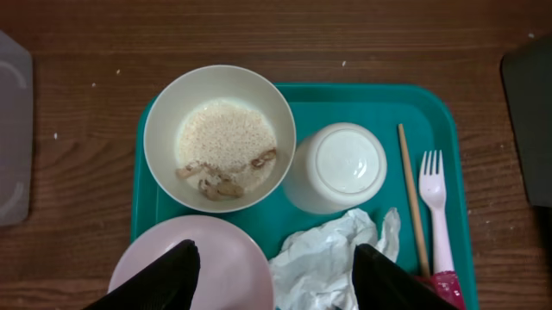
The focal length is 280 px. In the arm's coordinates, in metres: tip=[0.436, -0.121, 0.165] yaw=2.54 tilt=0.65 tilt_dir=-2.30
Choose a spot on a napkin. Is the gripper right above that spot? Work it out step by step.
Napkin: pixel (311, 266)
Where the gripper would land: (258, 225)
Gap right in the picture ≈ 0.047 m
Gap up in the picture ≈ -0.035 m
Picture right, in the arm's axes = (cos(yaw), sin(yaw)) = (cos(2.54), sin(2.54)) = (-0.824, 0.566)
Picture up, in the arm's axes = (-sin(yaw), cos(yaw)) = (-0.566, -0.824)
Move = gap right × picture right + gap up × picture up = 0.047 × (-0.824, 0.566) + (-0.035) × (-0.566, -0.824) = (-0.019, 0.055) m
Goal = tip + move = (0.436, -0.121) + (-0.019, 0.055) = (0.417, -0.066) m
Distance to move = √((-0.019)² + 0.055²) = 0.058 m
Lined up (within 0.02 m)? 0.058 ≥ 0.02, so no
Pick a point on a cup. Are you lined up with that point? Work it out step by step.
Cup: pixel (334, 179)
Where the gripper would land: (258, 225)
Gap right in the picture ≈ 0.046 m
Gap up in the picture ≈ 0.034 m
Picture right, in the arm's axes = (cos(yaw), sin(yaw)) = (cos(2.54), sin(2.54)) = (-0.824, 0.566)
Picture up, in the arm's axes = (-sin(yaw), cos(yaw)) = (-0.566, -0.824)
Move = gap right × picture right + gap up × picture up = 0.046 × (-0.824, 0.566) + 0.034 × (-0.566, -0.824) = (-0.057, -0.002) m
Goal = tip + move = (0.436, -0.121) + (-0.057, -0.002) = (0.379, -0.123) m
Distance to move = √((-0.057)² + (-0.002)²) = 0.057 m
Lined up (within 0.02 m)? 0.057 ≥ 0.02, so no
